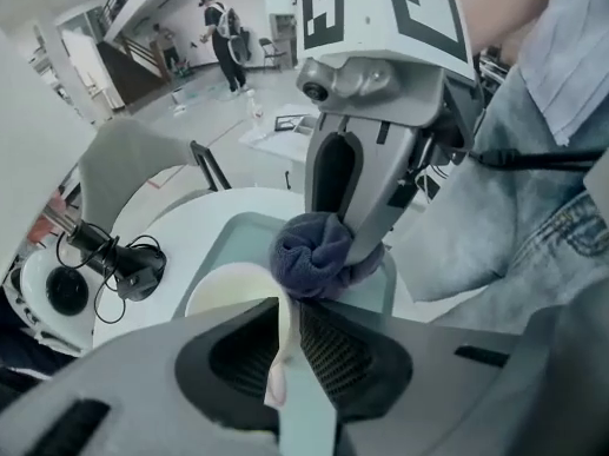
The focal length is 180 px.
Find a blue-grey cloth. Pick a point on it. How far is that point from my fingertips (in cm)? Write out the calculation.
Where the fingertips would meet: at (303, 293), depth ≈ 11.0 cm
Blue-grey cloth: at (310, 248), depth ≈ 9.6 cm
Ahead = object depth − fingertip depth = 9.6 − 11.0 = -1.4 cm
Right of the fingertips ≈ 0.3 cm
Down from the fingertips ≈ -3.4 cm
Distance = √(ahead² + right² + down²) = √((-1.4)² + 0.3² + (-3.4)²) = 3.7 cm
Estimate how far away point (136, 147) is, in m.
0.486
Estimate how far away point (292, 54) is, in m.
3.254
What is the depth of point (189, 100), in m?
2.816
